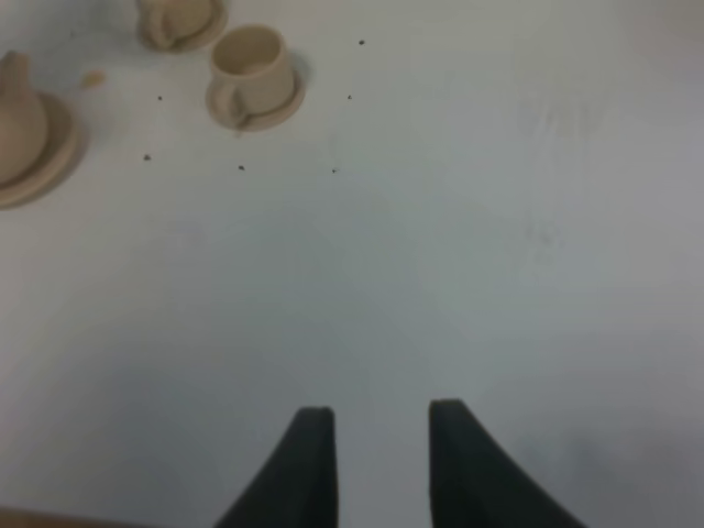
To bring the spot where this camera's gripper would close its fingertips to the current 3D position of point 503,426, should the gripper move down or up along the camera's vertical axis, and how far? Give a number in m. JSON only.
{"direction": "down", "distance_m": 0.053}

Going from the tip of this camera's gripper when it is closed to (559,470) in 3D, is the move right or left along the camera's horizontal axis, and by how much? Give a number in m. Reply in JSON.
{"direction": "right", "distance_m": 0.098}

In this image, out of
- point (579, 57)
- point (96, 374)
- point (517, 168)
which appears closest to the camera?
point (96, 374)

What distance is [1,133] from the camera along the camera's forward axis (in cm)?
44.0

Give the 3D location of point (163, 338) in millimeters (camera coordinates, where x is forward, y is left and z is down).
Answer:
(389, 110, 42)

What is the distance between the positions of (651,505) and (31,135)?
0.463 meters

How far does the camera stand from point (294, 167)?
1.475 ft

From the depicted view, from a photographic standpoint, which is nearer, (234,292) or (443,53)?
(234,292)

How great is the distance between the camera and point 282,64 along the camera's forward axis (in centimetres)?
45.2

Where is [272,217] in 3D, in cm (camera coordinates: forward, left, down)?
(42.9, 5.3, -3.1)

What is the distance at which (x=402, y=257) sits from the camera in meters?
0.404

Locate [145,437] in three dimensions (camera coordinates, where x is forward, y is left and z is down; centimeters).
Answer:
(10.5, 3.2, 2.7)

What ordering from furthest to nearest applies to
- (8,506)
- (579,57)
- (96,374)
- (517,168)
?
(579,57), (517,168), (96,374), (8,506)

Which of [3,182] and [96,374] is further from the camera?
[3,182]

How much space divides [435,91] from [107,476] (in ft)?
1.388

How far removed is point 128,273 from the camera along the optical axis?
415 millimetres

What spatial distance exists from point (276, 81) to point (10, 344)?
234mm

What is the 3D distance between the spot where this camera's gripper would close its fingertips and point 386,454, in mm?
231

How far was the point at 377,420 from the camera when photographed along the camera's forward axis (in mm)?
351

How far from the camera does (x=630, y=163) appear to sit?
42.9 centimetres

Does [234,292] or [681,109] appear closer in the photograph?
[234,292]

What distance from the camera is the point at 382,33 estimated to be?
0.514 m

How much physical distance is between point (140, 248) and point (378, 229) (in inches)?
5.95

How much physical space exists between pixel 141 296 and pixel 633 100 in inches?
13.64

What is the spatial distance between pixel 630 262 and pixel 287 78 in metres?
0.254

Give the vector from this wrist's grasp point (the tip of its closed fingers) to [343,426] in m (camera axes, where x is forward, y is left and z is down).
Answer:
(0.231, 0.008, 0.055)

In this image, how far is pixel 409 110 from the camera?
469 millimetres
